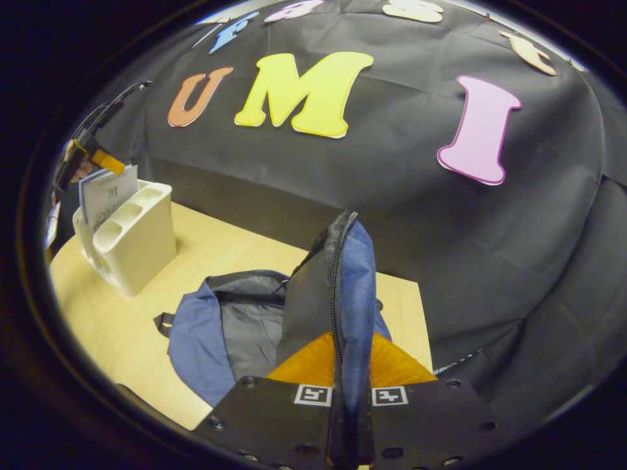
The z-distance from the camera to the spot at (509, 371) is 30.3 cm.
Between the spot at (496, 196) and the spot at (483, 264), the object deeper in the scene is the spot at (483, 264).
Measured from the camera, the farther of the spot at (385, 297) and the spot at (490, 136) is the spot at (385, 297).
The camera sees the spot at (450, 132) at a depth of 32.2 cm.
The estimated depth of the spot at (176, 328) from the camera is 29.5 cm.
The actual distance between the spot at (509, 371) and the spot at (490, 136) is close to 74.8 cm.
